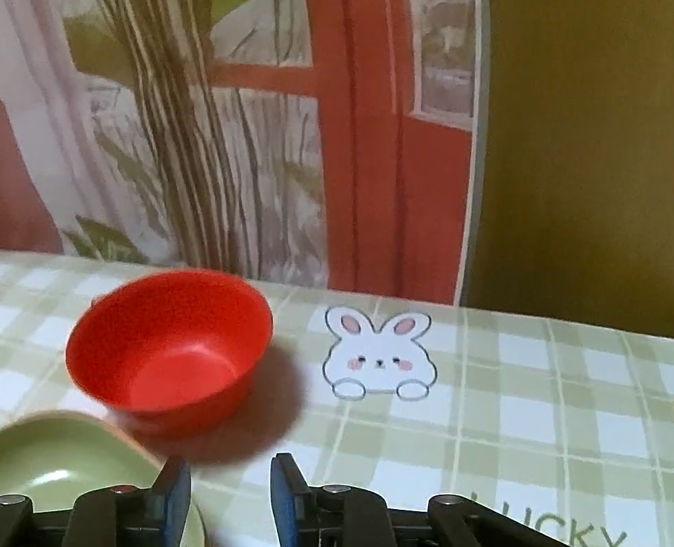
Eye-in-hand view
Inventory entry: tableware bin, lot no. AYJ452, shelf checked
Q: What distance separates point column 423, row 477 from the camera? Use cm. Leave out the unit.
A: 25.3
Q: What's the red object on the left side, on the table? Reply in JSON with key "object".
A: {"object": "bowl"}
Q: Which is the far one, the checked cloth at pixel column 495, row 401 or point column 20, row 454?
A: checked cloth at pixel column 495, row 401
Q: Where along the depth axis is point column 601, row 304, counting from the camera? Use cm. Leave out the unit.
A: 42.0
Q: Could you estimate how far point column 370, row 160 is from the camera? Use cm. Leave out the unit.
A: 35.9
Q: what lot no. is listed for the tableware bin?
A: The lot number is AYJ452.
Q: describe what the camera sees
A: A red bowl and part of a green dish sit on a green and white checked cloth with a cartoon rabbit on it, with black gripper fingers in front and a patterned backdrop behind.
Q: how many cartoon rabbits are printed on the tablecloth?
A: There is one cartoon rabbit.
